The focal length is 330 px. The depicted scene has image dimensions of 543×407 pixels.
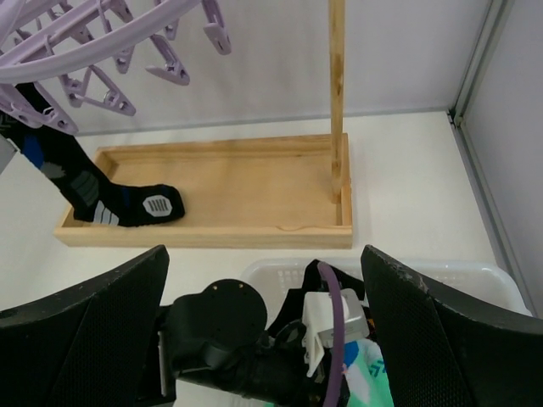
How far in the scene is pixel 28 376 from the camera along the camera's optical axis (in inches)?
2.43

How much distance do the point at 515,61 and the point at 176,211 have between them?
649 millimetres

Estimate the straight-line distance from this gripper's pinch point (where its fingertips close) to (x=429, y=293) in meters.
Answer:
0.075

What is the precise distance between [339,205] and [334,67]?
0.277 metres

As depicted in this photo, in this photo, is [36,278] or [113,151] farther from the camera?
[113,151]

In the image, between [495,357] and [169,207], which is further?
[169,207]

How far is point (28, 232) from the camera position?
71.6cm

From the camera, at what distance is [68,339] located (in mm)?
73

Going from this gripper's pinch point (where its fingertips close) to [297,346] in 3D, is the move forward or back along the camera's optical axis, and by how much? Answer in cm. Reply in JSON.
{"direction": "forward", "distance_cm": 15.2}

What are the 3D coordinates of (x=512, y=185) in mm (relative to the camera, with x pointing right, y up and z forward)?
(410, 36, 557)

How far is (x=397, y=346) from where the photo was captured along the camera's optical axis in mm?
106

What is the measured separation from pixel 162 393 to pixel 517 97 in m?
0.653

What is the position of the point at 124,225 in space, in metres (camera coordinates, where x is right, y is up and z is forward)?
(-0.264, -0.034, 0.594)

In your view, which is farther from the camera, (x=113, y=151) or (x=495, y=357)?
(x=113, y=151)

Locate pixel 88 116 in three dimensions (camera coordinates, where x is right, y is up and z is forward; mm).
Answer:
(-485, 238, 874)

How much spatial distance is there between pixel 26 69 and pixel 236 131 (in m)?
0.550

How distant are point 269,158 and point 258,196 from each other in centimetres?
10.2

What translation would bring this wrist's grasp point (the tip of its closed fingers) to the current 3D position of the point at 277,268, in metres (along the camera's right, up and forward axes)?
(0.013, -0.067, 0.318)

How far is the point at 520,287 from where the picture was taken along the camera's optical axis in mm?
517

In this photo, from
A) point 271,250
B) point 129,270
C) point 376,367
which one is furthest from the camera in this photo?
point 271,250

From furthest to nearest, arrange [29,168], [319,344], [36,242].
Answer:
[29,168] > [36,242] > [319,344]

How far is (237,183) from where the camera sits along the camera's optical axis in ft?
2.292

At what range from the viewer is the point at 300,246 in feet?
1.905

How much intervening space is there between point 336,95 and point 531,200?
1.165ft

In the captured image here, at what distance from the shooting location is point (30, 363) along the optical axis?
6.1 centimetres

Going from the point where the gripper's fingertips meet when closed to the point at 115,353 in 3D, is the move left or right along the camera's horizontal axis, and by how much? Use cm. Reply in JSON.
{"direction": "left", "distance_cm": 4.2}

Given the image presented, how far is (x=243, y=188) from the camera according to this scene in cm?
68.7
